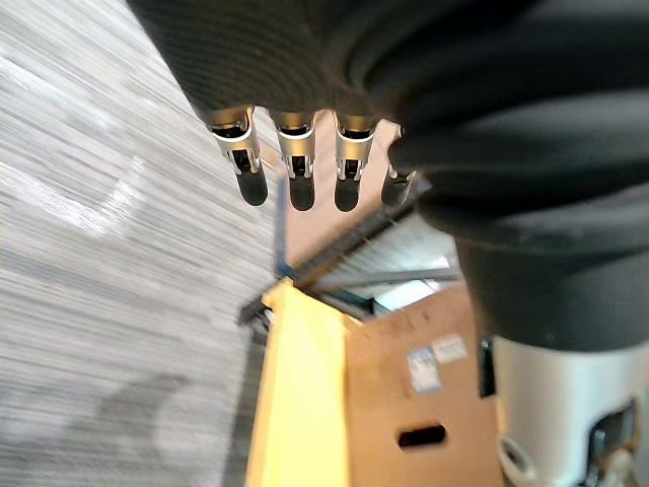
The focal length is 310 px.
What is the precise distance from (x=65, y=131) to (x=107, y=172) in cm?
11.5

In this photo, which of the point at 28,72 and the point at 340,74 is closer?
the point at 340,74

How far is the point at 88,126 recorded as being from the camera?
0.68m

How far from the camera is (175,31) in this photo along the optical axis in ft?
0.21

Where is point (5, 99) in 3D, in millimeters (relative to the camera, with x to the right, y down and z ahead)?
(-637, -300, 585)

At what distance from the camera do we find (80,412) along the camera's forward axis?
17.80 inches

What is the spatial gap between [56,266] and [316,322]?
1.489 feet

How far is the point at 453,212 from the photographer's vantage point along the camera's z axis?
0.203ft

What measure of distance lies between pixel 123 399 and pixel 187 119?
0.75 meters

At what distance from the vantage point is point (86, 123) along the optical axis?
0.68 m

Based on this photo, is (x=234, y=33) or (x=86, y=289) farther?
(x=86, y=289)

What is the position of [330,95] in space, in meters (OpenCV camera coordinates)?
(-0.001, -0.043, 0.084)

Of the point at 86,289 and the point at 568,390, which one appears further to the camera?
the point at 86,289

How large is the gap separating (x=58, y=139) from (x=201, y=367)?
1.794ft

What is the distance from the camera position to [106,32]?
2.761 feet

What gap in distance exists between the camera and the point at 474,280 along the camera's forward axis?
68 mm

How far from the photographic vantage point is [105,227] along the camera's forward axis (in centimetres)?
60.1

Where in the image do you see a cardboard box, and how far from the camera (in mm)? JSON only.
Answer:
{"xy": [426, 365], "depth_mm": 456}
